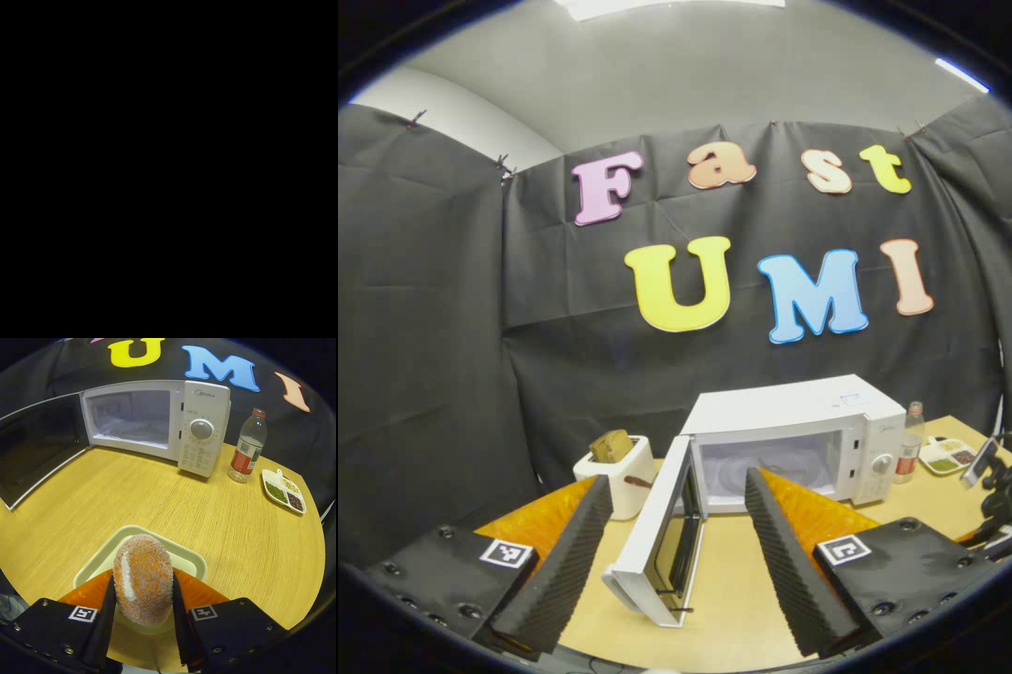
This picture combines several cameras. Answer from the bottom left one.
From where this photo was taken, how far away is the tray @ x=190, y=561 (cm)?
19 centimetres.
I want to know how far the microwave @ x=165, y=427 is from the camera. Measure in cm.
32 centimetres.
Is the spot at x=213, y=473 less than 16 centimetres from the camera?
No.
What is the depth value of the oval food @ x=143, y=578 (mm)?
101 millimetres.
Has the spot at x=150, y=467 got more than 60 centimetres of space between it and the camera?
No.
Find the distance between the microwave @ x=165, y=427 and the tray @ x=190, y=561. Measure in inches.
13 inches.
